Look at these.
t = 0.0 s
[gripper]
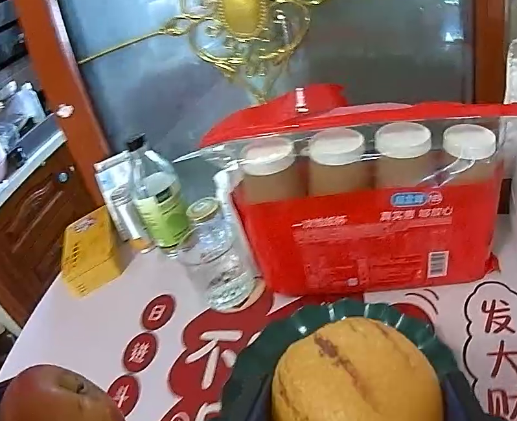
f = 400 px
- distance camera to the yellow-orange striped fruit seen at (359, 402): 84 millimeters
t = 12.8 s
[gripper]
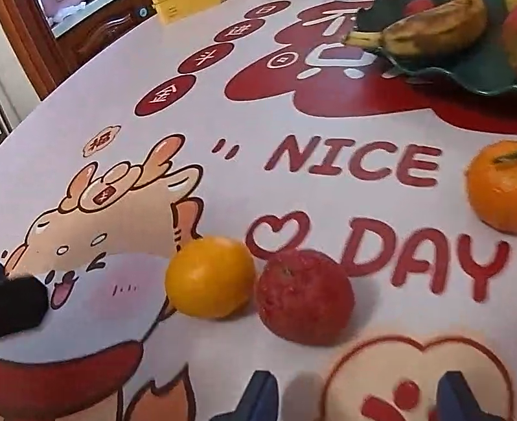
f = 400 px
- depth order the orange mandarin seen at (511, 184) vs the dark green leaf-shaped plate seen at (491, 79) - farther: The dark green leaf-shaped plate
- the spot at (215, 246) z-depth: 149 millimeters
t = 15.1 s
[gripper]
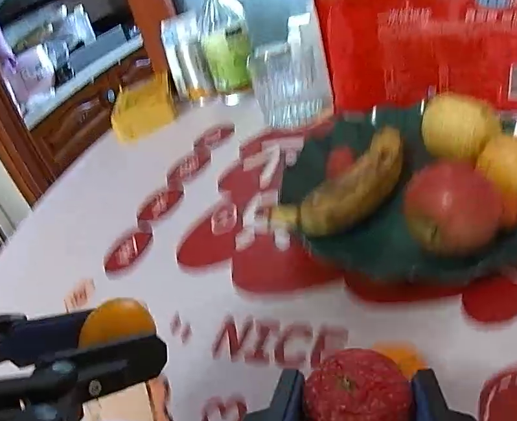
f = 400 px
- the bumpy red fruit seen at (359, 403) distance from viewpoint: 90 millimeters
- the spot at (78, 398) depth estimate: 101 millimeters
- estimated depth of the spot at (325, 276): 278 millimeters
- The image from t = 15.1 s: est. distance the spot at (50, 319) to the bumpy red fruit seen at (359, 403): 129 millimeters
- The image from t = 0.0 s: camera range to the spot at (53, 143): 1501 millimeters
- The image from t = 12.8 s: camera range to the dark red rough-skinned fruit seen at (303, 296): 123 millimeters
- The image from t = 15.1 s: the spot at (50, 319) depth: 147 millimeters
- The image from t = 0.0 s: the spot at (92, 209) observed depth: 1705 millimeters
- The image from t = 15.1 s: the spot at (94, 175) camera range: 573 millimeters
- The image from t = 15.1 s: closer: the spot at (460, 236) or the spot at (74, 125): The spot at (460, 236)
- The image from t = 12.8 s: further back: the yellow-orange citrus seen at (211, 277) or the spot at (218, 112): The spot at (218, 112)
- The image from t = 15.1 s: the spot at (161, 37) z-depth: 686 millimeters
